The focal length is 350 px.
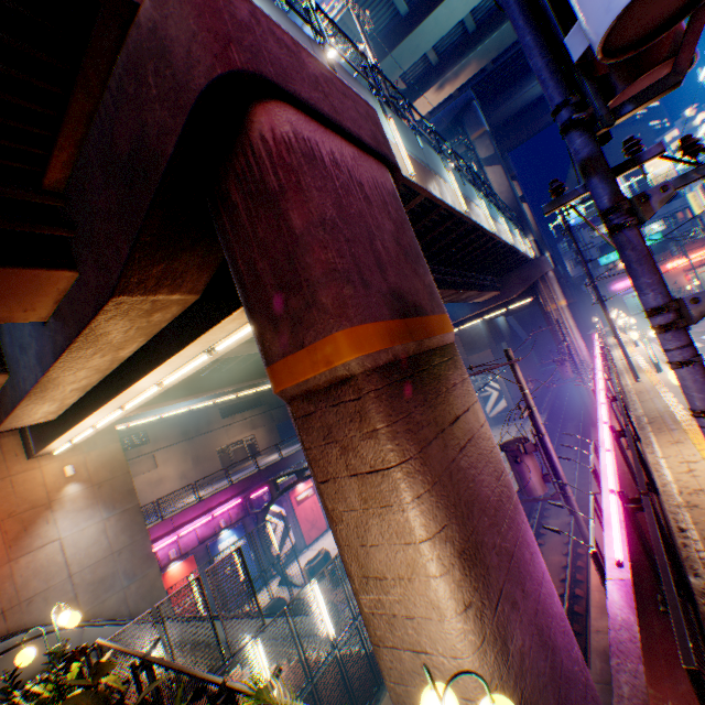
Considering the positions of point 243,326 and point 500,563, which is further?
point 243,326

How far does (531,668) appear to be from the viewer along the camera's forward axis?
4.11 meters

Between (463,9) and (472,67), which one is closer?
(463,9)

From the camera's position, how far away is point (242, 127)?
13.3 feet

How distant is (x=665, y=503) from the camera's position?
719 cm

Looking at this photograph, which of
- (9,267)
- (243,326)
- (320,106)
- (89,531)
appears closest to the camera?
(320,106)

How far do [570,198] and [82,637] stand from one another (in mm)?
15844

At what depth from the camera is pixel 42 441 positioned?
12.8 metres

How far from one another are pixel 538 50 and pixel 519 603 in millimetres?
6032

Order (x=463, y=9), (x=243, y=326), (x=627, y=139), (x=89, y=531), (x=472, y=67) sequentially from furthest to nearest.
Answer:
(x=472, y=67)
(x=463, y=9)
(x=89, y=531)
(x=243, y=326)
(x=627, y=139)

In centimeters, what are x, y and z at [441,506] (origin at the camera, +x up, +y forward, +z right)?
(-167, 383, 96)

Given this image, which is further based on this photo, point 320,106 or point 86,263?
point 86,263

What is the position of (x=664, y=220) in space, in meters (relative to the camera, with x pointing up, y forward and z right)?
(18.60, 49.81, 44.13)

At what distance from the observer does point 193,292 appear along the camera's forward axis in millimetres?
6176

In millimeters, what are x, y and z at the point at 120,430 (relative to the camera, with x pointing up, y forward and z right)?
(-8585, 38969, -25634)

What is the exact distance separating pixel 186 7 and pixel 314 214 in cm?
243

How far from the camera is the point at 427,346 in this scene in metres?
4.99

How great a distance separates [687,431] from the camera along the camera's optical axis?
997cm

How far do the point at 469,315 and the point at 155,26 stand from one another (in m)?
33.5

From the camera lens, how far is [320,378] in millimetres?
3941

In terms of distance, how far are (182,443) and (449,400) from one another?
45858 millimetres

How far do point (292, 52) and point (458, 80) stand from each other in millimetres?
28610

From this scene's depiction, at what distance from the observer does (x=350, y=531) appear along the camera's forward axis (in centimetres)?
408
